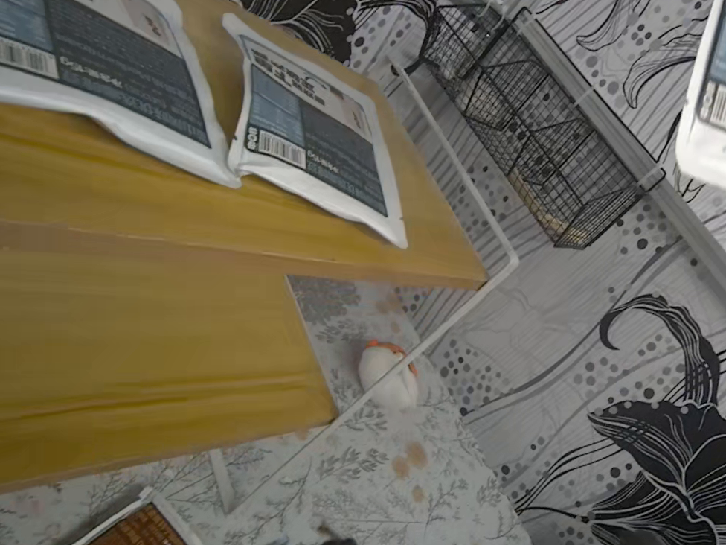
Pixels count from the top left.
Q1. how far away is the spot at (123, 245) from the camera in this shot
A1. 184 mm.

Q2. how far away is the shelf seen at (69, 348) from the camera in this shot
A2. 343 mm.

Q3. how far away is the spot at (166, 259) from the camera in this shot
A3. 196 mm.

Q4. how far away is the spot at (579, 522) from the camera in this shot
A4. 750 mm.

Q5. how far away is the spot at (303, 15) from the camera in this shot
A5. 685 mm.

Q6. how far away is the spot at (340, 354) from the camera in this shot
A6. 726 mm.

